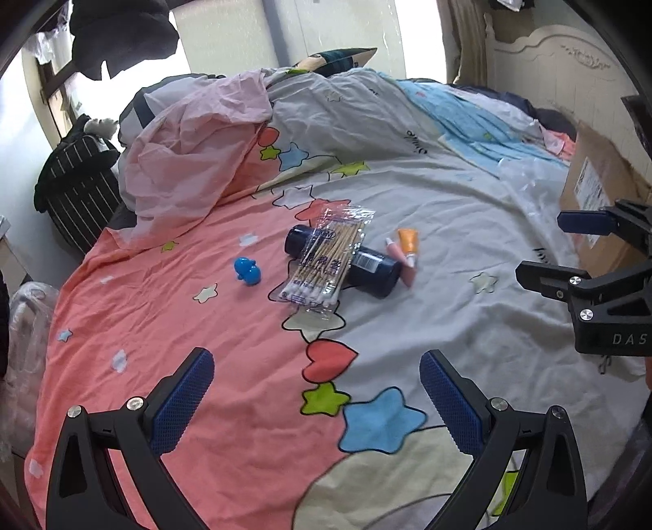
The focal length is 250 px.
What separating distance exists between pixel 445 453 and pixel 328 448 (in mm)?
91

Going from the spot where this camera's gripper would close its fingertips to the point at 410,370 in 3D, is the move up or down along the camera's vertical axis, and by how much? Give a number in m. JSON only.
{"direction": "down", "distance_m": 0.040}

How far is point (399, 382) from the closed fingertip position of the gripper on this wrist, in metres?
0.098

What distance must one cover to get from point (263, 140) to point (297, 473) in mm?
503

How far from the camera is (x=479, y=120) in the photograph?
0.481 meters

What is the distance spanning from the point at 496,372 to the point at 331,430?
0.149 m

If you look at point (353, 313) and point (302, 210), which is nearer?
point (353, 313)

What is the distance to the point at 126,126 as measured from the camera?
0.369 metres

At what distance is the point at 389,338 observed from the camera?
0.208 meters

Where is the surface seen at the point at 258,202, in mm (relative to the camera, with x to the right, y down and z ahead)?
(-98, -130, 404)

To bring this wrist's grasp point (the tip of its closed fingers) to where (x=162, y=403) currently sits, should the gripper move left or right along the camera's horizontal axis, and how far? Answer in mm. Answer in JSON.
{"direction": "left", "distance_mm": 50}

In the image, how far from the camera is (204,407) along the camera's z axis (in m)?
0.189

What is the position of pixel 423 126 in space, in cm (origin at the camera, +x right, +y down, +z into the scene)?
(24.6, -35.2, 46.5)

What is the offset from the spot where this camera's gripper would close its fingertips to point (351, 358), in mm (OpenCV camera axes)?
(29, 31, 71)

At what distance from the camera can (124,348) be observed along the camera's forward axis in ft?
0.822

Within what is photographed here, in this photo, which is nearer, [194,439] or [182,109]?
[194,439]

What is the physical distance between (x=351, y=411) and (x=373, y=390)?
0.081 feet

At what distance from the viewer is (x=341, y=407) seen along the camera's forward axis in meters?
0.180

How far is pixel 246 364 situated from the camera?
8.49 inches

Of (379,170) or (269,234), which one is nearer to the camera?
(269,234)

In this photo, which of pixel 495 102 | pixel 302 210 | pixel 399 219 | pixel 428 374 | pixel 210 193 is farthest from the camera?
pixel 495 102

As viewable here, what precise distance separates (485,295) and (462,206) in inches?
6.44

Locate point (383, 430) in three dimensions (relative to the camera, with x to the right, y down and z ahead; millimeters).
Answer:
(51, 115, 162)

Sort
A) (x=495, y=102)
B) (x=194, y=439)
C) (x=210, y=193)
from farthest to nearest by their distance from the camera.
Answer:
(x=495, y=102), (x=210, y=193), (x=194, y=439)

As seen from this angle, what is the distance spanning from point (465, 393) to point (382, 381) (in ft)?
0.404

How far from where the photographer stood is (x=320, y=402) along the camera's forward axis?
0.184 metres

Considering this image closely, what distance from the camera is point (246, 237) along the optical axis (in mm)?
346
